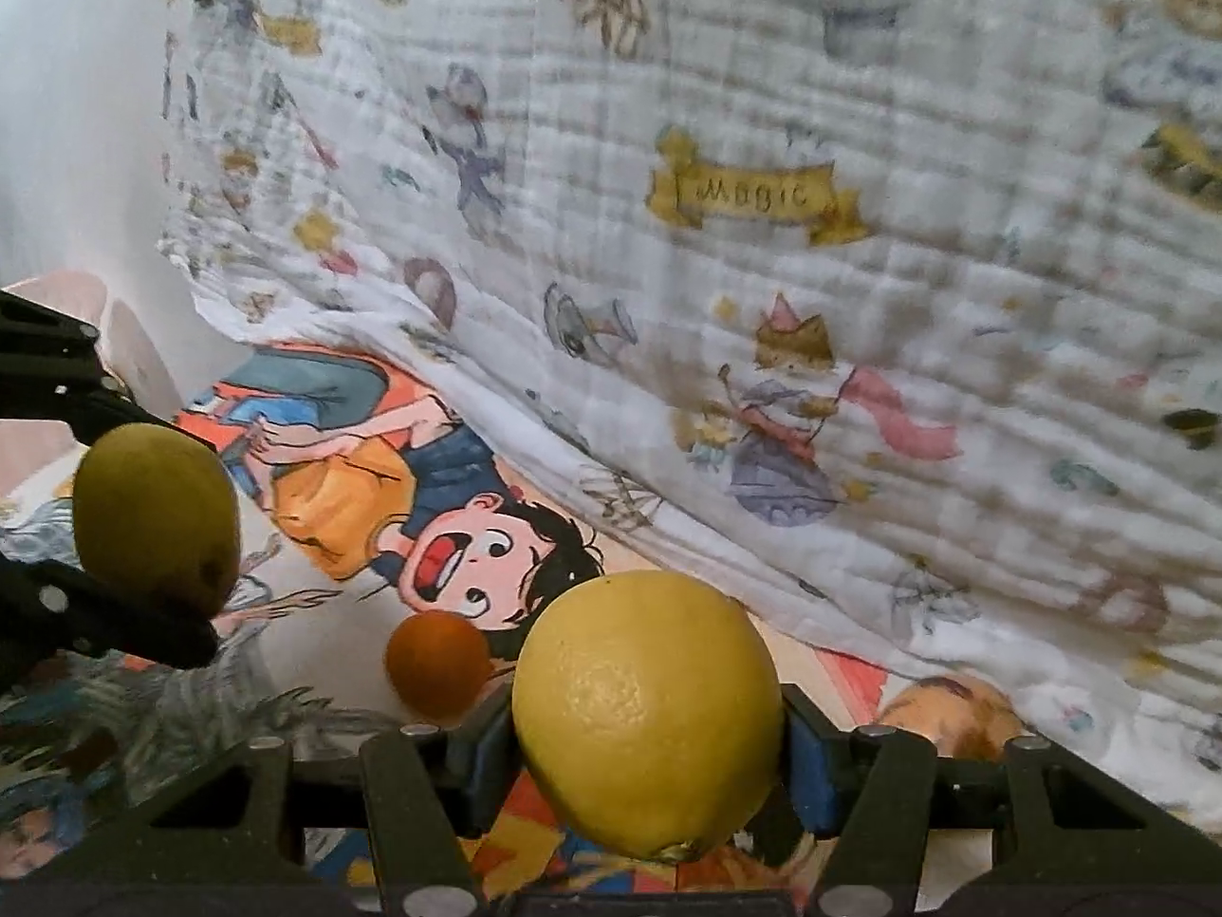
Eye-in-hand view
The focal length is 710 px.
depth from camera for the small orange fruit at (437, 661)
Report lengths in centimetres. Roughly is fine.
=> I'd say 21 centimetres.
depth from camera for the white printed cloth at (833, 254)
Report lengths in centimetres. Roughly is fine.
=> I'd say 20 centimetres.
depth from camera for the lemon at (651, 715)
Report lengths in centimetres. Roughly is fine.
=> I'd say 11 centimetres.
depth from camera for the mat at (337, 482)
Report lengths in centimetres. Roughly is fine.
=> I'd say 29 centimetres.
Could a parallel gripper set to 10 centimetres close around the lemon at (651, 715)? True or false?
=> True.
